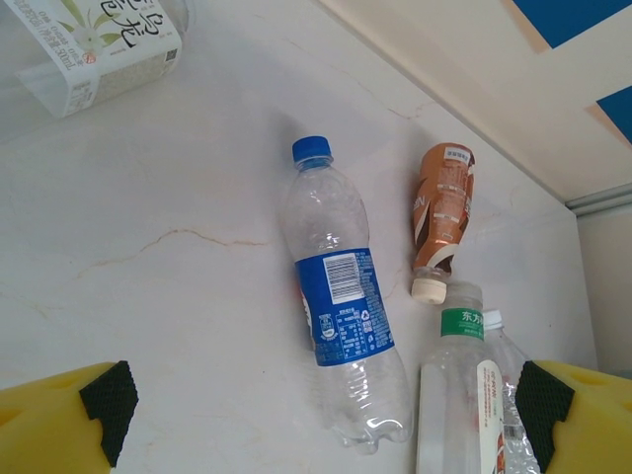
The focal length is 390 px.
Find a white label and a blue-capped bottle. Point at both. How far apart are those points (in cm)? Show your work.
White label: pixel (109, 46), depth ≈ 21.3 cm
Blue-capped bottle: pixel (365, 395), depth ≈ 26.4 cm
Gap in the image plane ≈ 26.0 cm
Depth gap = 26.4 − 21.3 = 5.1 cm
Total distance = √(gap in the image plane² + depth gap²) = √(26.0² + 5.1²) = 26.5 cm
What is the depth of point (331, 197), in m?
0.291
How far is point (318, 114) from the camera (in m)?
0.371
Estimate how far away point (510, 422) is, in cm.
35.6
